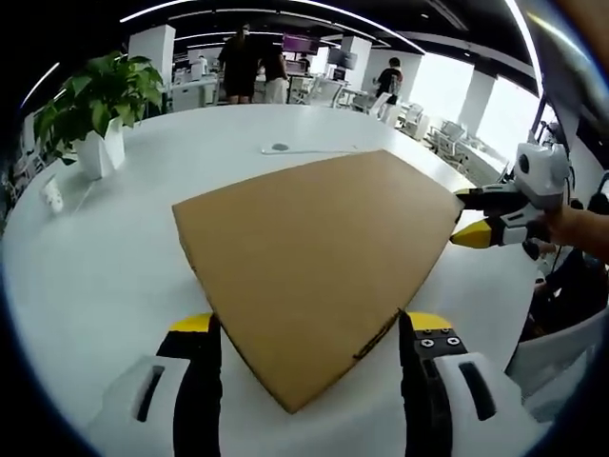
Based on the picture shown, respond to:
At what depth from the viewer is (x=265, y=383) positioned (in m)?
0.065

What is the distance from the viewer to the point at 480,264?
271mm

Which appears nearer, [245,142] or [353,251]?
[353,251]

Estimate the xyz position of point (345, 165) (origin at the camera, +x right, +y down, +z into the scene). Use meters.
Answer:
(0.036, -0.066, 0.206)

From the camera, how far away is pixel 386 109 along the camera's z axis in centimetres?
293.4

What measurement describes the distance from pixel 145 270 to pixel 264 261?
18.5cm

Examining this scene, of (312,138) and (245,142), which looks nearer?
(245,142)

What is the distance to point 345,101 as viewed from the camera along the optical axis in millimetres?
3554

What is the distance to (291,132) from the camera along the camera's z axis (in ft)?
1.749

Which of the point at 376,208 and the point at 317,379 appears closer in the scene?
the point at 317,379

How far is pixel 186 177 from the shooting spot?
0.310 metres

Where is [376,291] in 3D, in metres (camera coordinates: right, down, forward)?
(0.037, 0.037, 0.106)

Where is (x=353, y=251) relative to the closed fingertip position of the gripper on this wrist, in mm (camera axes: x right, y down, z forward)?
(29, -35, 1)

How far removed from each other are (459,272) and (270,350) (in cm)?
30.7

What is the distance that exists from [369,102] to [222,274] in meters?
3.867

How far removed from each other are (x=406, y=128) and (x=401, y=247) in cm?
501.5

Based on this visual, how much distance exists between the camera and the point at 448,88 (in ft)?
10.717

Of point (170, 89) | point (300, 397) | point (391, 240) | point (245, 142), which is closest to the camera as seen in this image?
point (300, 397)

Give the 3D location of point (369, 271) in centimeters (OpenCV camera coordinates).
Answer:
(3.5, 2.7, 11.6)

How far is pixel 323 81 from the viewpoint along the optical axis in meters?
1.986

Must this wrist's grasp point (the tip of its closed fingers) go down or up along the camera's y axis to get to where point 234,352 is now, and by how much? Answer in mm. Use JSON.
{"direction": "down", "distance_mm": 60}

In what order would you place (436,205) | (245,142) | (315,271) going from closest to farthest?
(315,271), (436,205), (245,142)

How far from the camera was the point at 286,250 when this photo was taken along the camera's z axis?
0.116 m

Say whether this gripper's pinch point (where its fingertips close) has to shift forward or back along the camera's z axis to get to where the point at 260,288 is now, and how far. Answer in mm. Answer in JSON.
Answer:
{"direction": "back", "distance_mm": 28}

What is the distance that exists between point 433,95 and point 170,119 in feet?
18.793

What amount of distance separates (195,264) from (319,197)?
10.2cm

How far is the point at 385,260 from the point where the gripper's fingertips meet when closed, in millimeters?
58
